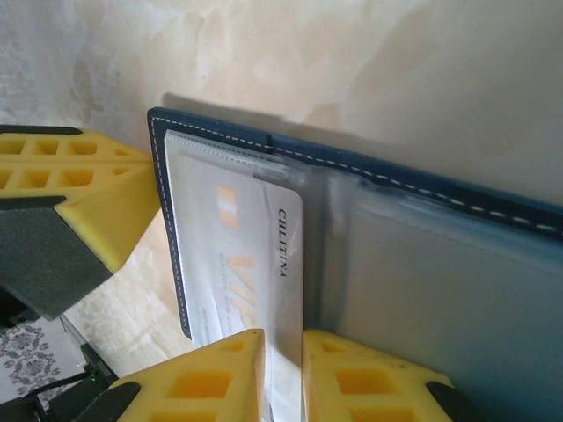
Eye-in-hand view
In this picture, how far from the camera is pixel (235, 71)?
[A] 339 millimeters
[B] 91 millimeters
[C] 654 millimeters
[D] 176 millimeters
B
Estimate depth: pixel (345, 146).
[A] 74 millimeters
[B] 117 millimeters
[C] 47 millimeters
A
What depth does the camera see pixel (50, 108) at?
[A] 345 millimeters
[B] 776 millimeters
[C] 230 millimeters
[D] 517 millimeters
C
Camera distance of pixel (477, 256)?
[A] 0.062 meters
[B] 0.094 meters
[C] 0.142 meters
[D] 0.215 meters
A
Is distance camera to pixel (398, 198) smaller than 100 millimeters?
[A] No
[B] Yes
B
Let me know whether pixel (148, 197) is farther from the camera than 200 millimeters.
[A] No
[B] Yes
A
